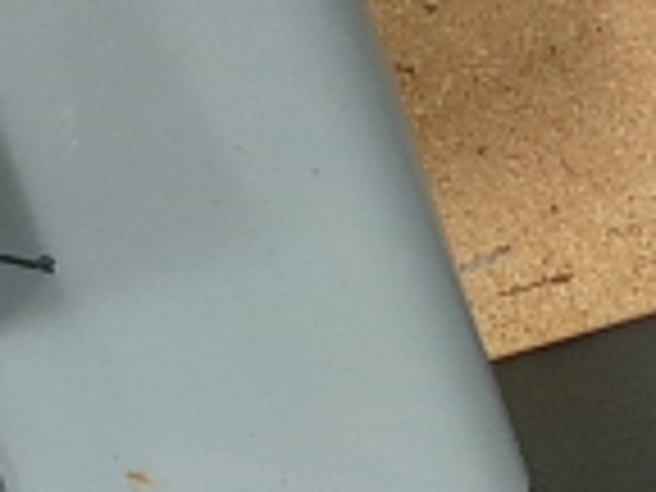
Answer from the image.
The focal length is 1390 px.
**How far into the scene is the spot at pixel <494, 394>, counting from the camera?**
25.8 centimeters

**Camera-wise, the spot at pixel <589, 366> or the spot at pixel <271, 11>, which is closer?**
The spot at pixel <271, 11>

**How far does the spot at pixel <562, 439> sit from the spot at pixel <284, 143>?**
31.7 centimeters

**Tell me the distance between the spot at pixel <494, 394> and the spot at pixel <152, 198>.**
7.8 centimeters

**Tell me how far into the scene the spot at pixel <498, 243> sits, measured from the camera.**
52.6 centimeters

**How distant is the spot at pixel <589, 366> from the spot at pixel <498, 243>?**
6.0 centimeters

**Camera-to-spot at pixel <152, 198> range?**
21.9 centimeters

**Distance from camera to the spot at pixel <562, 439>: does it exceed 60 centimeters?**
No

